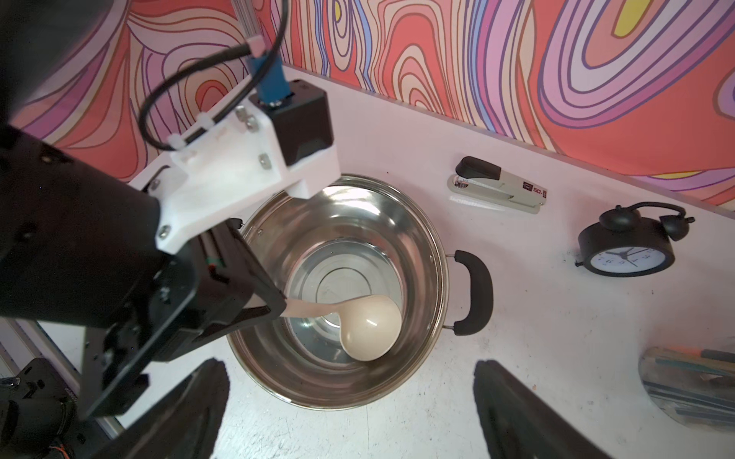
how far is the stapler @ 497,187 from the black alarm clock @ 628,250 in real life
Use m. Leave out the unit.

0.176

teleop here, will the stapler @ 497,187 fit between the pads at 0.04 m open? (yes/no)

No.

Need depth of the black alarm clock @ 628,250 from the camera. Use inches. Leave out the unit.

13.1

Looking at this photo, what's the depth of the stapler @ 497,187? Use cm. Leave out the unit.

43.0

